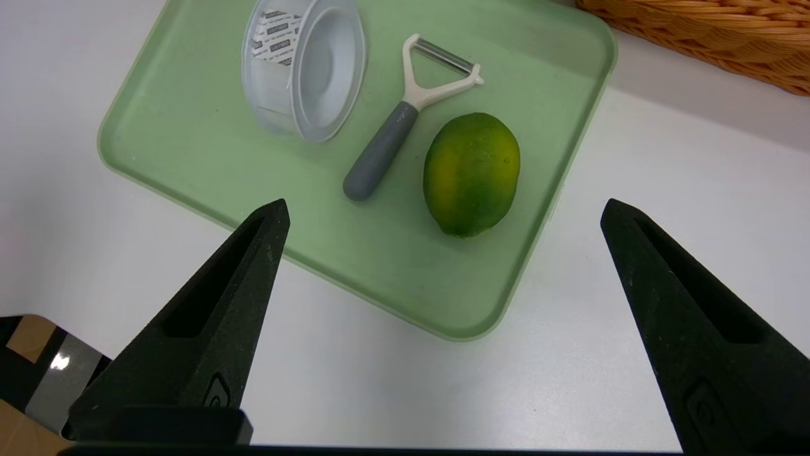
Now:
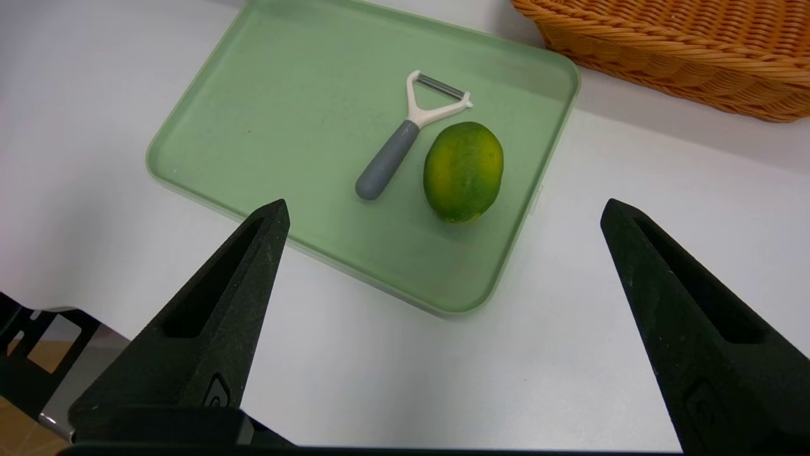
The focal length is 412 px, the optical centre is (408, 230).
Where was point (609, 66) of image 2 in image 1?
[655, 33]
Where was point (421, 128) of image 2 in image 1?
[420, 110]
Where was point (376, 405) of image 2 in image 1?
[372, 433]
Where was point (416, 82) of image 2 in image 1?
[414, 50]
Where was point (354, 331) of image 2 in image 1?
[346, 352]
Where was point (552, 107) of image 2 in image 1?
[580, 87]
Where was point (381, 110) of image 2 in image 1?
[372, 85]
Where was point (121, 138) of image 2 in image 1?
[68, 116]
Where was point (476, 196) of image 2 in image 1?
[486, 211]
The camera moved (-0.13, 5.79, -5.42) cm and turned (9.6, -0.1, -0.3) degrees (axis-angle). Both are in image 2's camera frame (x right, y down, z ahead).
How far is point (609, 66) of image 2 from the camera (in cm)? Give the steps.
In image 1: (655, 33)
Lens distortion: small
Without the rotation = (655, 33) rotated by (-9.6, 0.1, 0.3) degrees = (642, 113)
Disparity in y = 113 - 66 = 47 px
Pixels from centre = 113 - 230 = -117 px
Depth = (focal length × move down - pixels from centre × move ahead) / disparity = (412 × 5.79 - (-117) × (-5.42)) / 47 = (2385.48 - 634.14) / 47 = 1751.34 / 47 = 37.3 cm
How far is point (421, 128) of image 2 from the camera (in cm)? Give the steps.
In image 1: (420, 110)
Lens distortion: small
Without the rotation = (420, 110) rotated by (-9.6, 0.1, 0.3) degrees = (421, 182)
Disparity in y = 182 - 128 = 54 px
Pixels from centre = 182 - 230 = -48 px
Depth = (focal length × move down - pixels from centre × move ahead) / disparity = (412 × 5.79 - (-48) × (-5.42)) / 54 = (2385.48 - 260.16) / 54 = 2125.32 / 54 = 39.4 cm
